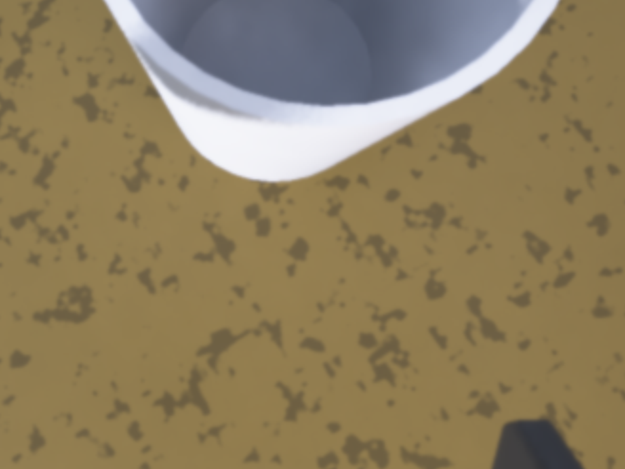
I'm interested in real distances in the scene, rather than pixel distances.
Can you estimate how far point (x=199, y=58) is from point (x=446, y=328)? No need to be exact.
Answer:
86 millimeters
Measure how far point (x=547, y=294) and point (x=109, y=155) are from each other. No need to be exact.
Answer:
108 millimeters
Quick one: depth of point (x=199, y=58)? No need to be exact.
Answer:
217 millimeters
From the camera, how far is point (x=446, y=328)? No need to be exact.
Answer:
219 millimeters
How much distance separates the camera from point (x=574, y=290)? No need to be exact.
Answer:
224 millimeters
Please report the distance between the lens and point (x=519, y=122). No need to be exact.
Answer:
229 millimeters
